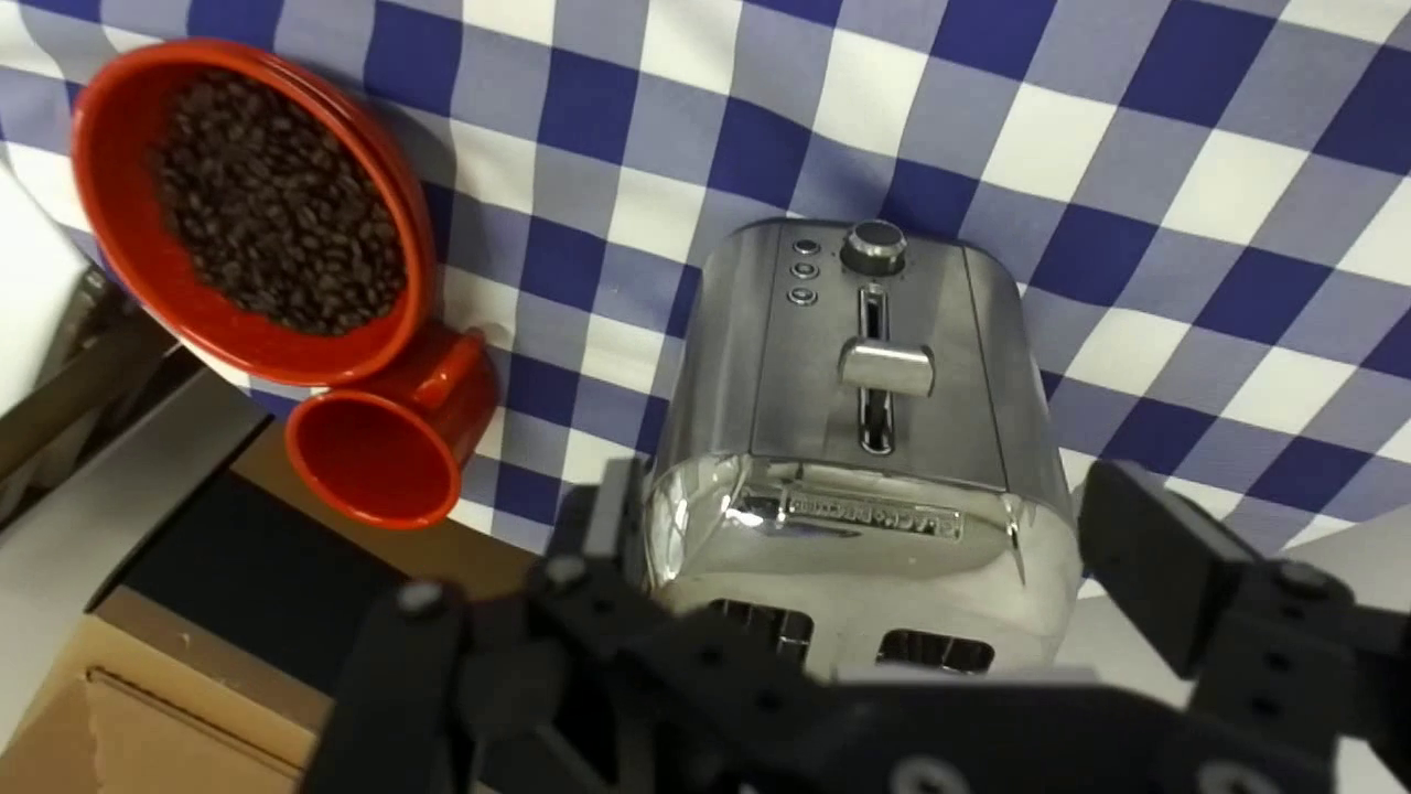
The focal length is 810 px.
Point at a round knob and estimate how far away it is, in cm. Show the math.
Position in the image: (874, 246)
Endpoints: (846, 239), (901, 257)
Size in the image = √((901 - 846)² + (257 - 239)²) = 58 px
Actual size ≈ 2.3 cm
Depth = focal length × actual size / size in the image = 810 × 2.3 / 58 = 32.1 cm
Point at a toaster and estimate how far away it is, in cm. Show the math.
Position in the image: (860, 514)
Endpoints: (658, 448), (1055, 448)
Size in the image = 1055 - 658 = 397 px
Actual size ≈ 13.5 cm
Depth = focal length × actual size / size in the image = 810 × 13.5 / 397 = 27.5 cm
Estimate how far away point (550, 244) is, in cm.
41.1
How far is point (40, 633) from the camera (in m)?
0.78
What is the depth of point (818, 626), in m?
0.26
